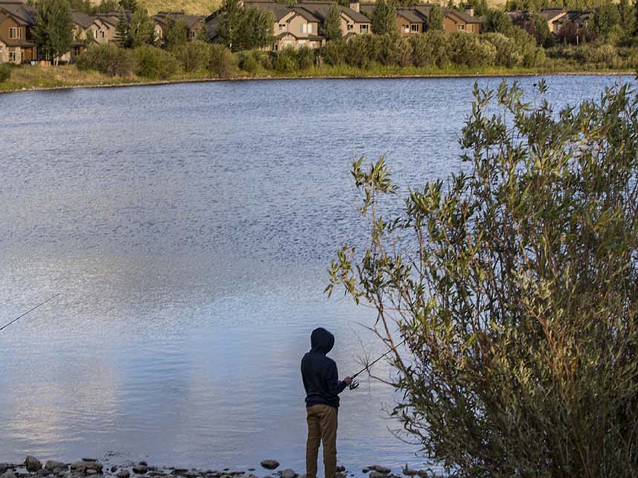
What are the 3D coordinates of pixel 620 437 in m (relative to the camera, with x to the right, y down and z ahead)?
(2.14, 1.41, 7.89)

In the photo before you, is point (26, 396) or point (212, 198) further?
point (212, 198)

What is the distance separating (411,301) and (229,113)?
67183 mm

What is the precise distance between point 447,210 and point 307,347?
9764 millimetres

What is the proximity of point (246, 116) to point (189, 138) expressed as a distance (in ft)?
46.5

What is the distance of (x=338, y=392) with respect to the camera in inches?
441

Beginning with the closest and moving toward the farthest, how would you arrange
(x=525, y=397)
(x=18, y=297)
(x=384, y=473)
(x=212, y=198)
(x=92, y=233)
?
1. (x=525, y=397)
2. (x=384, y=473)
3. (x=18, y=297)
4. (x=92, y=233)
5. (x=212, y=198)

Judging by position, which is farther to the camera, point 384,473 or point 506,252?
point 384,473

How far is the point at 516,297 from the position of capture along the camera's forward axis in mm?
8129

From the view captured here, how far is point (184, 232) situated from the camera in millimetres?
30267

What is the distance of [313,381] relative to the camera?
1113 centimetres

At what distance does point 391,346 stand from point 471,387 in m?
0.67

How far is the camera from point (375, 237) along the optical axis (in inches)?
343

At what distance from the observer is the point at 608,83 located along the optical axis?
33.4 ft

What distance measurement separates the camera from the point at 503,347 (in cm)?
776

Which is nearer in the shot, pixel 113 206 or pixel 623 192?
pixel 623 192

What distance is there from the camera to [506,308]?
8.23 m

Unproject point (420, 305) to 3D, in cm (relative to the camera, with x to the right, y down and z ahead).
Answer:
(76, 50, 826)

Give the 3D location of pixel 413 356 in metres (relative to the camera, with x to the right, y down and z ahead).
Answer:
(0.87, 1.08, 10.03)

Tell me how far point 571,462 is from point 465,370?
98cm

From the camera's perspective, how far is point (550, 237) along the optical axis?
8.08 metres

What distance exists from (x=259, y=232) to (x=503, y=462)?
21.8m

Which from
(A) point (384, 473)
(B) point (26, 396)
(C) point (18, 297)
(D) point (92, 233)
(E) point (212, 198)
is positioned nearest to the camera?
(A) point (384, 473)
